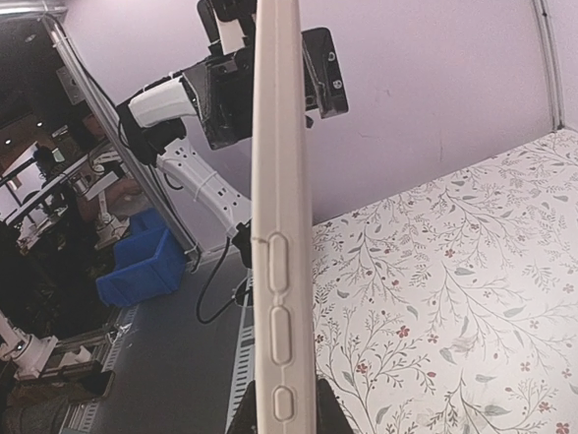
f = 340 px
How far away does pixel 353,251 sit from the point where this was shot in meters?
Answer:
0.624 meters
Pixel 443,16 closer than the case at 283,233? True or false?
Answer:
false
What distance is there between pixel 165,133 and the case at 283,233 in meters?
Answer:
0.537 meters
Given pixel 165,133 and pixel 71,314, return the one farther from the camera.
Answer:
pixel 71,314
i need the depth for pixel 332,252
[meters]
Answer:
0.651 meters
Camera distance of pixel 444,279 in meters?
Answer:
0.470 meters
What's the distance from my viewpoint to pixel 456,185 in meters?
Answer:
0.640 meters
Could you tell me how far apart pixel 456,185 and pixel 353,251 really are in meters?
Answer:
0.264 meters
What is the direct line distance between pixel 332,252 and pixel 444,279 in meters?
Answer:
0.238 meters
